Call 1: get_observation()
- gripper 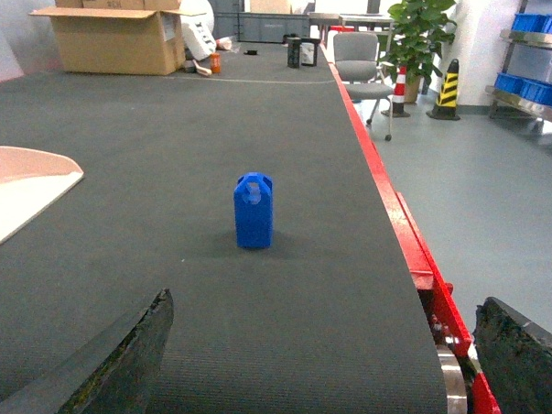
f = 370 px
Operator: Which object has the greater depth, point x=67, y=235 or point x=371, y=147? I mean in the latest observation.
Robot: point x=371, y=147
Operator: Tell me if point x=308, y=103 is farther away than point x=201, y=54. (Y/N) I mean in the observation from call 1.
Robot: N
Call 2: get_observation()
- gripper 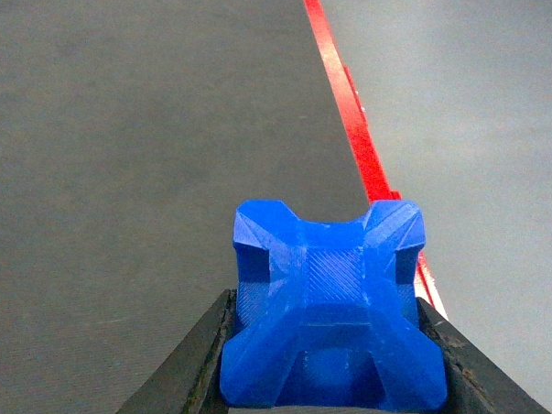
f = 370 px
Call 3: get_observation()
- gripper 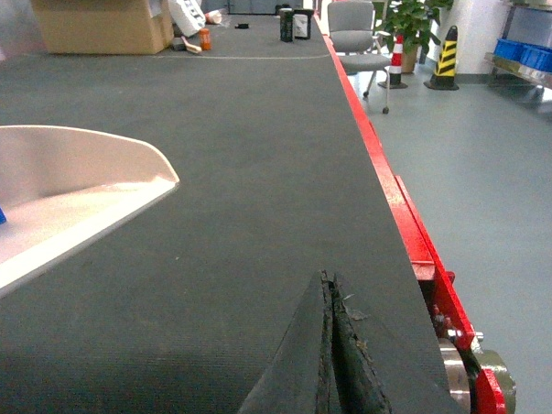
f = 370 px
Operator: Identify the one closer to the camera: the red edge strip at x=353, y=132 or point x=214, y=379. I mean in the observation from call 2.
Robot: point x=214, y=379
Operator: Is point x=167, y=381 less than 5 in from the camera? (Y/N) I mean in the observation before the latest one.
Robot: Y
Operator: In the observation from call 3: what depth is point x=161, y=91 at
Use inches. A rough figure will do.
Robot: 43 in
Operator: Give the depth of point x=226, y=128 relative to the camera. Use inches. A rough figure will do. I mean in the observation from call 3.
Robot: 33 in
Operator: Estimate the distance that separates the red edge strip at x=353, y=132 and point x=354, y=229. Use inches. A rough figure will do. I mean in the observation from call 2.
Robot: 17 in
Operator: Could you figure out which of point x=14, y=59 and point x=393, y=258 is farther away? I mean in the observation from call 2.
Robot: point x=14, y=59
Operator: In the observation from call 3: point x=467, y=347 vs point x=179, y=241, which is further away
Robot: point x=179, y=241
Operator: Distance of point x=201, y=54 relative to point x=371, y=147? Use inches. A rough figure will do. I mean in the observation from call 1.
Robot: 60 in
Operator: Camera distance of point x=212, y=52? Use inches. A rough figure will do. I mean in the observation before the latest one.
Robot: 25 in
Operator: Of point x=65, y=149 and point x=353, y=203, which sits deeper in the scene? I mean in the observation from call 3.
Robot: point x=353, y=203
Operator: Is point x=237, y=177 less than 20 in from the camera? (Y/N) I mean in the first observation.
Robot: N
